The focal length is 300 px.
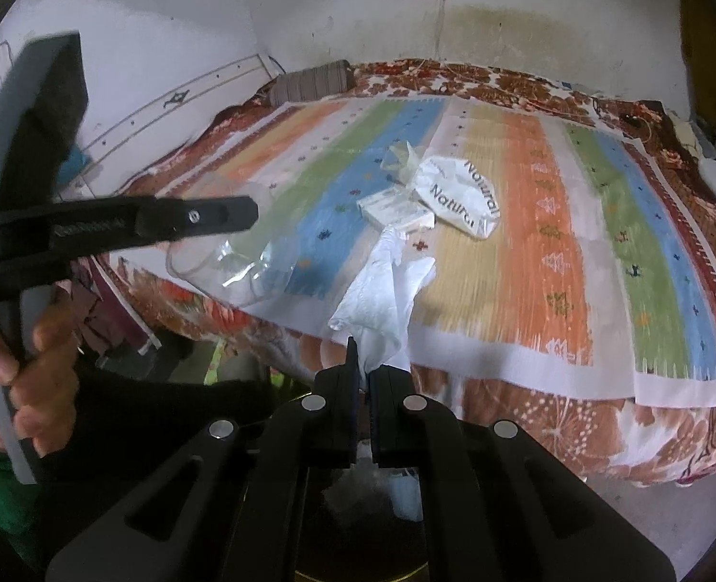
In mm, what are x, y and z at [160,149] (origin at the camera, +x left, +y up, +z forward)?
(814, 568, 903)

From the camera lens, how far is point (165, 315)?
72.7 centimetres

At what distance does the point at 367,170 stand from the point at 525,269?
0.35 metres

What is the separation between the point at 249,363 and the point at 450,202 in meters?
0.51

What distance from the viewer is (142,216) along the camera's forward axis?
0.268 ft

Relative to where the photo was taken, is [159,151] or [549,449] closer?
[549,449]

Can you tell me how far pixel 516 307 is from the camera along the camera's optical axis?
11.72 inches

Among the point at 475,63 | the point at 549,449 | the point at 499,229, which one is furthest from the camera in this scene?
the point at 475,63

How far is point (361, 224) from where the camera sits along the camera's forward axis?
43.1cm

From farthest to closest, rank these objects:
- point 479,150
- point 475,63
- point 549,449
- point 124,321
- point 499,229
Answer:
point 475,63 > point 124,321 > point 479,150 > point 499,229 > point 549,449

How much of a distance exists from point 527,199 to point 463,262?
0.20 metres

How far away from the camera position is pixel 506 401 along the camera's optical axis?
0.839 feet

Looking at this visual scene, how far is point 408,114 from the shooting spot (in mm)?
730

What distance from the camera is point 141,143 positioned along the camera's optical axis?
830 millimetres

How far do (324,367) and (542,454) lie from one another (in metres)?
0.30

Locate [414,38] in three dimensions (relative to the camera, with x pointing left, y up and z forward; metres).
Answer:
(-0.241, 1.074, 0.896)

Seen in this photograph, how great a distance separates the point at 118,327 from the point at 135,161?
651 millimetres

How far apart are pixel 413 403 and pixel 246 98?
157.6 centimetres

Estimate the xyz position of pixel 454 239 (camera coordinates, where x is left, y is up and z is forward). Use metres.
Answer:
(-0.132, 0.070, 0.384)

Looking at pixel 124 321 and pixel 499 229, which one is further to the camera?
pixel 124 321

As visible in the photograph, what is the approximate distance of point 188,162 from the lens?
79.2 centimetres

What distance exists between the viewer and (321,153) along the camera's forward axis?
630 mm
